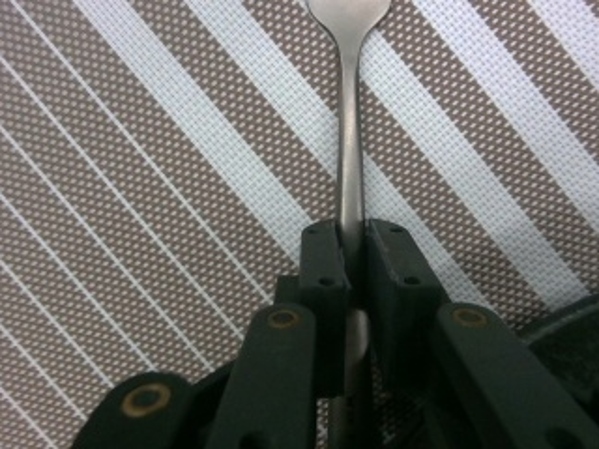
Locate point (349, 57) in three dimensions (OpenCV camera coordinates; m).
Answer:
(0.012, -0.042, 0.100)

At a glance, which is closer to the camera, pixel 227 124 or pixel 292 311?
pixel 292 311

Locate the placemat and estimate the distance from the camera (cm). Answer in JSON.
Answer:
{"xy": [107, 188], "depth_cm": 11.4}

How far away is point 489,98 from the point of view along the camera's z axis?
4.15 inches

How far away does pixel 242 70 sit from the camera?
0.359ft

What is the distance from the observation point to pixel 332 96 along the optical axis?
0.108 metres

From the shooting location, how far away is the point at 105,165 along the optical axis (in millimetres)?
113

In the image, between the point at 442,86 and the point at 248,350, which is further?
the point at 442,86

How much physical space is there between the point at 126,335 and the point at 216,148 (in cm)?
5.8

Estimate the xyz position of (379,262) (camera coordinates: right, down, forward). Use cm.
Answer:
(1.6, 0.8, 8.2)

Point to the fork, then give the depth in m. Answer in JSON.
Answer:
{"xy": [350, 120], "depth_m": 0.103}

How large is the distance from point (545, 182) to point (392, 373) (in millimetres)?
71

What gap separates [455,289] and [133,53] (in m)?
0.108

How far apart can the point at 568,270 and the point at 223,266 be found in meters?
0.094

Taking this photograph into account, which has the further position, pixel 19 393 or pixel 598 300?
pixel 19 393

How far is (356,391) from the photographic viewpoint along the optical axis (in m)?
0.090

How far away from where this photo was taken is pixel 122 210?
11.4 centimetres

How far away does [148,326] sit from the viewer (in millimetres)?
116

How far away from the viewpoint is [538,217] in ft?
0.351
